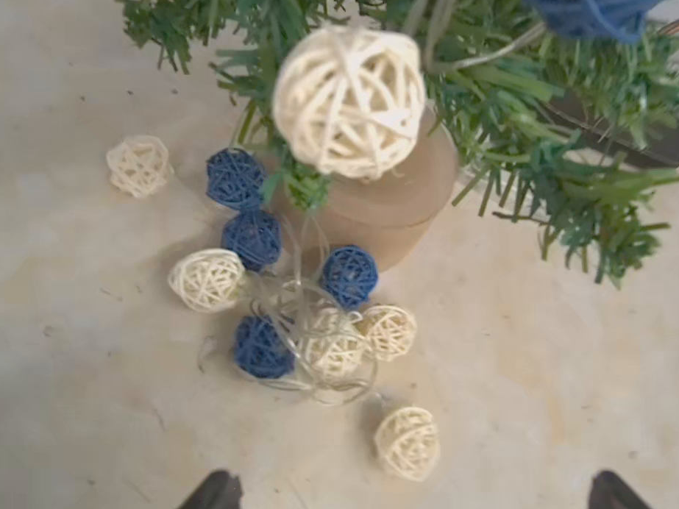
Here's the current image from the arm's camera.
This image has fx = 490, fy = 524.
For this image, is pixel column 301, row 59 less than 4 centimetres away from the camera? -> No.
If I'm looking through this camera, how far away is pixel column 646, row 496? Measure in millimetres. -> 280
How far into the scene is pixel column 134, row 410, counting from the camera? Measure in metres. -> 0.219
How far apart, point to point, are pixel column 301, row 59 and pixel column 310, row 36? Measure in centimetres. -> 0.4
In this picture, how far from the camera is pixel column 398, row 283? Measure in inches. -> 11.3
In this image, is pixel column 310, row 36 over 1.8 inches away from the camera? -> Yes.
